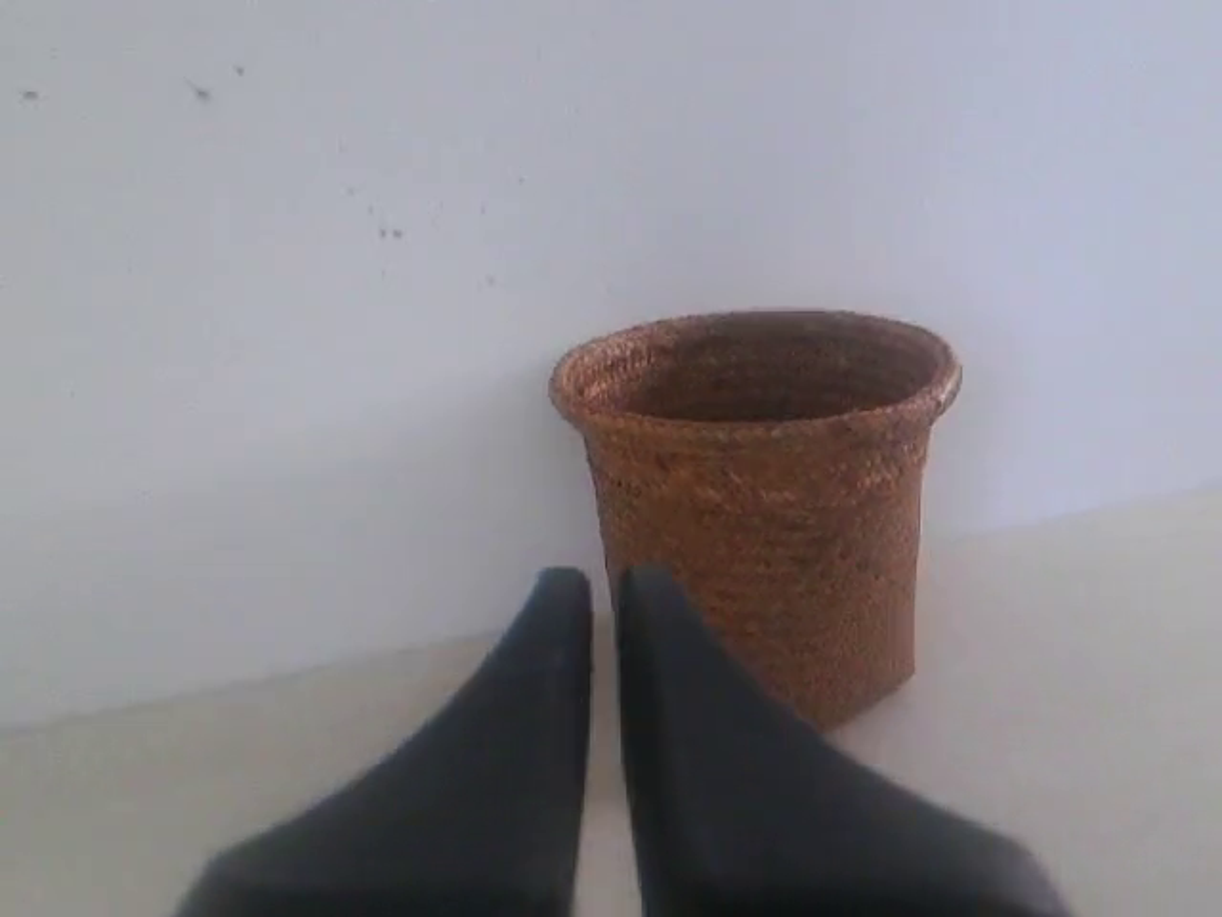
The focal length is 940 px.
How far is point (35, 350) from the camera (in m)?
0.624
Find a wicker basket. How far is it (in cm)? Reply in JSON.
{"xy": [757, 440], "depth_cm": 49.4}
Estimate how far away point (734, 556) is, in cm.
54.2
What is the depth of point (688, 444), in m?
0.507
